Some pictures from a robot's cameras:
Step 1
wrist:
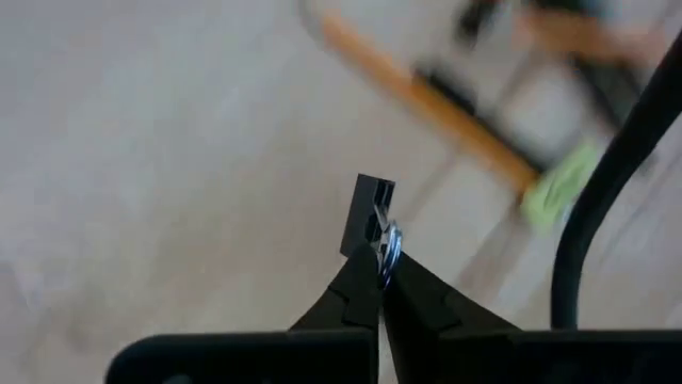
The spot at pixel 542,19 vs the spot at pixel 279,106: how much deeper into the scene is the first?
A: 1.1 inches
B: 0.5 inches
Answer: A
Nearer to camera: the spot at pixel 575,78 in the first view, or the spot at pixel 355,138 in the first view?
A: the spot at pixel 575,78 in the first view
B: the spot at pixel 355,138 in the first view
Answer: B
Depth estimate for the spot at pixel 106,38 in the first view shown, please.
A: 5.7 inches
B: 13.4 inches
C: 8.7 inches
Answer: A
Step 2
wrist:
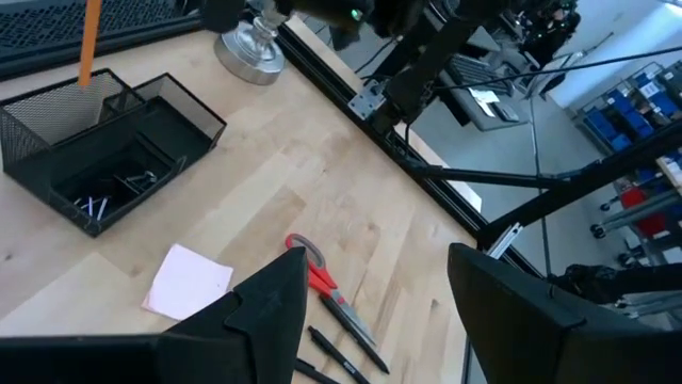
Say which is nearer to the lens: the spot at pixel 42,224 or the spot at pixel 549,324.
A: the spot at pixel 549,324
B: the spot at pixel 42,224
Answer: A
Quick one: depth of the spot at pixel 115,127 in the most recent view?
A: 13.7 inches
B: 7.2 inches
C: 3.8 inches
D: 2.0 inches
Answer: A
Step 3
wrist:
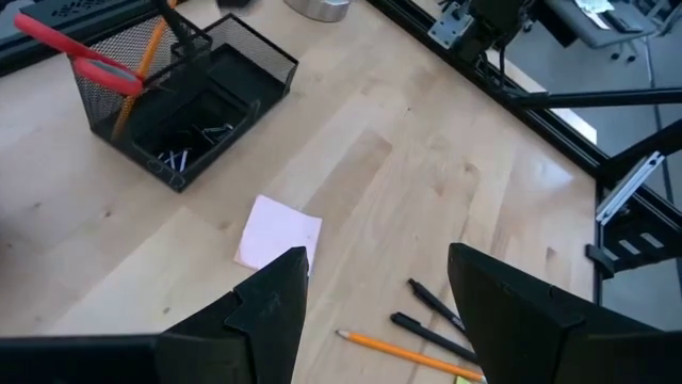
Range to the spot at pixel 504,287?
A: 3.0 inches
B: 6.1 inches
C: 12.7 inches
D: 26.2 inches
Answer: A
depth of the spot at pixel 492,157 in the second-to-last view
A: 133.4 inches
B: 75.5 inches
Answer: A
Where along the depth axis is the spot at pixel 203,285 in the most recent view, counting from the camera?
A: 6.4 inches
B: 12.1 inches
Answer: B
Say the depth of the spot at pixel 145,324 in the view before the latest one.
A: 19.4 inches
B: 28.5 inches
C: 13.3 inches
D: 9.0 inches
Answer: C
